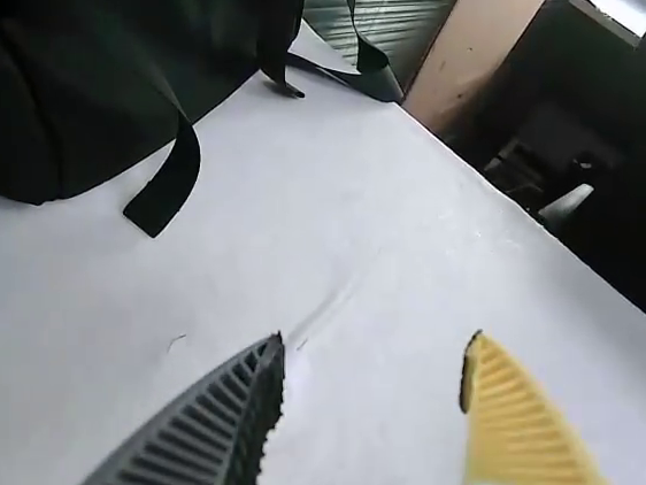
The black bag at 61,64 has a depth from the camera of 25 cm.
Point 76,163 has a depth from the camera of 28 cm.
Checking point 381,416 against point 317,206, the farther from the camera turns out to be point 317,206.
The z-distance from the camera to point 593,87 is 132 cm.
From the lens, point 335,144 is about 42 cm away.
The range from the camera to point 401,53 is 95 cm.
The distance from the camera to point 292,268 is 32 cm.
